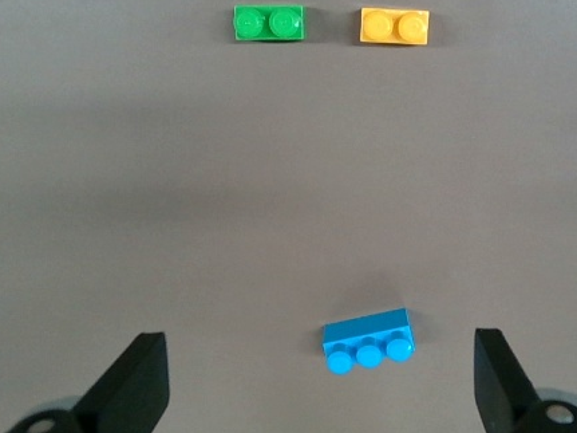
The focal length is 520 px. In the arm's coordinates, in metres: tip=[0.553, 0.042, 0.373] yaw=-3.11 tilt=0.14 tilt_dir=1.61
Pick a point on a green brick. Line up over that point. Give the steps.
Green brick: pixel (259, 23)
Spot straight below the gripper: (345, 119)
Error right in the image ≈ -0.075 m
Error up in the image ≈ 0.097 m
Image right, in the arm's axes = (cos(yaw), sin(yaw)) = (cos(-3.11), sin(-3.11)) = (-1.000, -0.032)
Image up, in the arm's axes = (-sin(yaw), cos(yaw)) = (0.032, -1.000)
Move = error right · image right + error up · image up = -0.075 · (-1.000, -0.032) + 0.097 · (0.032, -1.000) = (0.078, -0.095) m
New position = tip + move = (0.553, 0.042) + (0.078, -0.095) = (0.631, -0.053) m
Distance to move = √(0.078² + (-0.095)²) = 0.123 m
Lined up before moving (within 0.02 m)? 0.123 ≥ 0.02, so no
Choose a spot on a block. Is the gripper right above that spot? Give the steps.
Block: pixel (362, 339)
Spot straight below the gripper: (345, 119)
Error right in the image ≈ 0.013 m
Error up in the image ≈ -0.229 m
Image right, in the arm's axes = (cos(yaw), sin(yaw)) = (cos(-3.11), sin(-3.11)) = (-1.000, -0.032)
Image up, in the arm's axes = (-sin(yaw), cos(yaw)) = (0.032, -1.000)
Move = error right · image right + error up · image up = 0.013 · (-1.000, -0.032) + (-0.229) · (0.032, -1.000) = (-0.020, 0.229) m
New position = tip + move = (0.553, 0.042) + (-0.020, 0.229) = (0.533, 0.271) m
Distance to move = √((-0.020)² + 0.229²) = 0.230 m
Lined up (within 0.02 m)? 0.230 ≥ 0.02, so no
